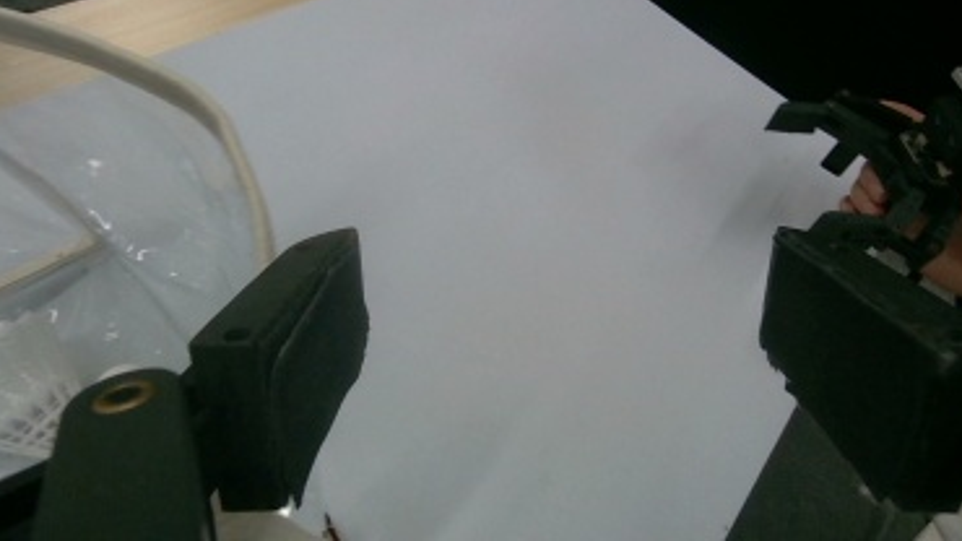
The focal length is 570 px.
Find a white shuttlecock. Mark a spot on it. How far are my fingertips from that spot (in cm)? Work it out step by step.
Where the fingertips would meet: pixel (555, 266), depth ~ 11.4 cm
White shuttlecock: pixel (19, 386), depth ~ 27.5 cm
Forward = object depth - fingertip depth = 27.5 - 11.4 = 16.1 cm
Right of the fingertips ~ -25.0 cm
Down from the fingertips ~ 7.0 cm
Straight-line distance = sqrt(forward**2 + right**2 + down**2) = sqrt(16.1**2 + (-25.0)**2 + 7.0**2) = 30.5 cm
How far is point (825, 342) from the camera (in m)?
0.08
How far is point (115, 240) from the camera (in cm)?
33.0
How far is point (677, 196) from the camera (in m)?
0.47
